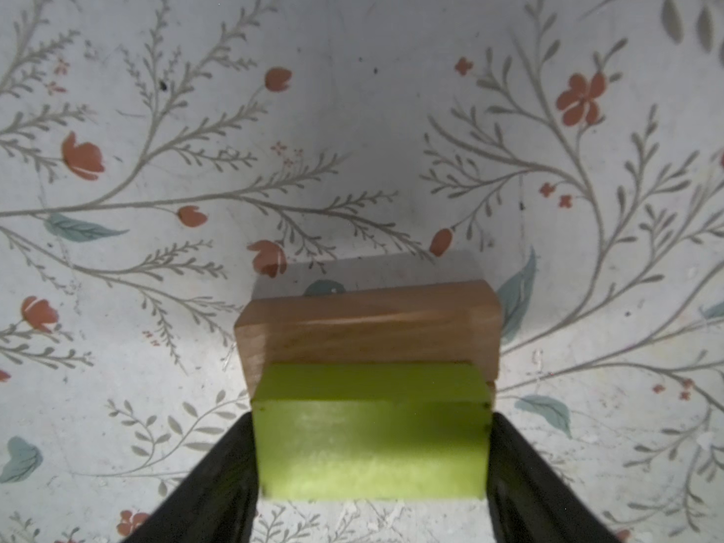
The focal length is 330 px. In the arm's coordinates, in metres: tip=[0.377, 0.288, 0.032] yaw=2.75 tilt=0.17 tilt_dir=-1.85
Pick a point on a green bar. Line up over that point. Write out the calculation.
Green bar: pixel (367, 444)
Going straight down, the gripper lands at: (370, 431)
Gap right in the image ~ -0.001 m
Gap up in the image ~ 0.004 m
Image right, in the arm's axes = (cos(yaw), sin(yaw)) = (cos(2.75), sin(2.75)) = (-0.924, 0.382)
Image up, in the arm's axes = (-sin(yaw), cos(yaw)) = (-0.382, -0.924)
Move = gap right * image right + gap up * image up = -0.001 * (-0.924, 0.382) + 0.004 * (-0.382, -0.924) = (-0.001, -0.004) m
New position = tip + move = (0.377, 0.288) + (-0.001, -0.004) = (0.376, 0.284) m
Distance to move = sqrt((-0.001)**2 + (-0.004)**2) = 0.004 m
Lined up before the move (within 0.02 m)? 0.004 < 0.02, so yes
